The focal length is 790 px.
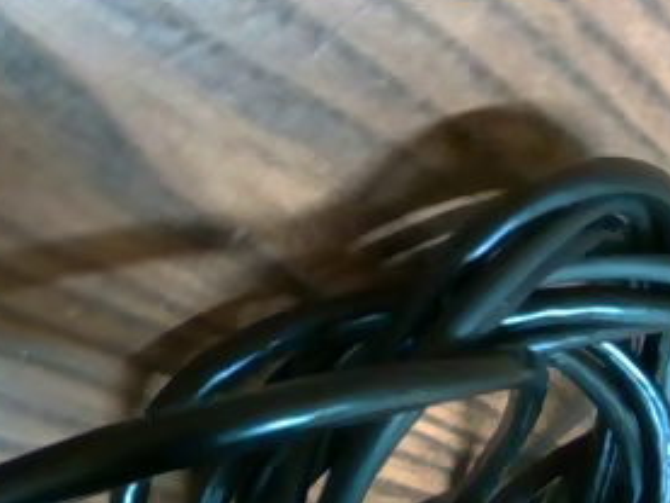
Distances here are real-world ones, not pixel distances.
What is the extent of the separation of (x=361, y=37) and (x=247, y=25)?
1.4cm

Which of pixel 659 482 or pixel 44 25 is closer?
pixel 44 25

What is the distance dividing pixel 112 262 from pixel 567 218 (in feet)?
0.177

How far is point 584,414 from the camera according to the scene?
0.512ft

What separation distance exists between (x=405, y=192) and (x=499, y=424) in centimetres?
5.8

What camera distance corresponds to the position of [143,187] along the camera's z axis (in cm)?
8.4

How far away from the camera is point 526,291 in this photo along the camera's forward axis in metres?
0.094

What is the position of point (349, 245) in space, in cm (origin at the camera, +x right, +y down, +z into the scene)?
(0.2, -0.1, 10.2)

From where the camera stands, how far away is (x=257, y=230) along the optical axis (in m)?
0.094

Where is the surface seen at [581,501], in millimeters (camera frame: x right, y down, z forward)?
(44, 45, 139)

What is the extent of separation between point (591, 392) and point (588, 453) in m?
0.024

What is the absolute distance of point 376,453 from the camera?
0.096m

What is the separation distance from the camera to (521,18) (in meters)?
0.097

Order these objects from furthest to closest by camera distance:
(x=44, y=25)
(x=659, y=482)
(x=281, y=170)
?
(x=659, y=482) → (x=281, y=170) → (x=44, y=25)

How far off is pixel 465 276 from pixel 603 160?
0.025 meters

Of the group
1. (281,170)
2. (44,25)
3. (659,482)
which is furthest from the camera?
(659,482)

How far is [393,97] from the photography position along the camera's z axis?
9.4 centimetres

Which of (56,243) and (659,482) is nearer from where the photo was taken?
(56,243)

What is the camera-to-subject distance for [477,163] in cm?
10.6

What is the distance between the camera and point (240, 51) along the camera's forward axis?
81 mm

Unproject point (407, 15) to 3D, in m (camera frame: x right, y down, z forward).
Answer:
(0.008, -0.026, 0.089)

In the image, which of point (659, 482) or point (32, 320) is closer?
point (32, 320)
